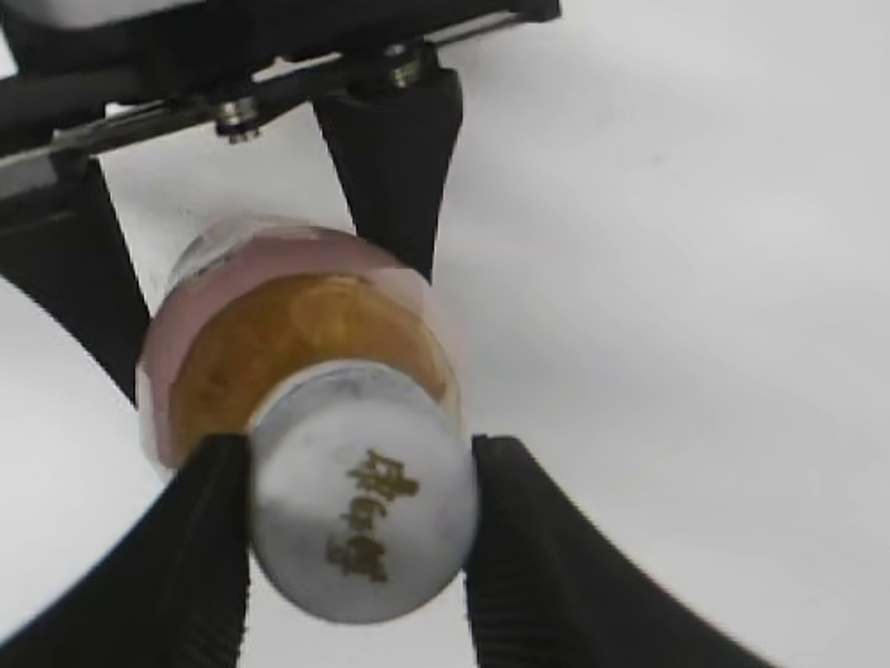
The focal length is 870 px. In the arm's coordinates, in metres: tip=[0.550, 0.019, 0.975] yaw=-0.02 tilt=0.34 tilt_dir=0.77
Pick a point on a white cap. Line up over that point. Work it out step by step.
White cap: pixel (362, 526)
Where the gripper would land: (362, 505)
Gap right in the image ≈ -0.002 m
Gap up in the image ≈ 0.001 m
Image right, in the arm's axes = (cos(yaw), sin(yaw)) = (cos(-0.02), sin(-0.02)) = (1.000, -0.020)
Image up, in the arm's axes = (-sin(yaw), cos(yaw)) = (0.020, 1.000)
Move = gap right · image right + gap up · image up = -0.002 · (1.000, -0.020) + 0.001 · (0.020, 1.000) = (-0.002, 0.001) m
New position = tip + move = (0.550, 0.019) + (-0.002, 0.001) = (0.548, 0.020) m
Distance to move = √((-0.002)² + 0.001²) = 0.002 m
Already lined up (within 0.02 m)? 0.002 < 0.02, so yes
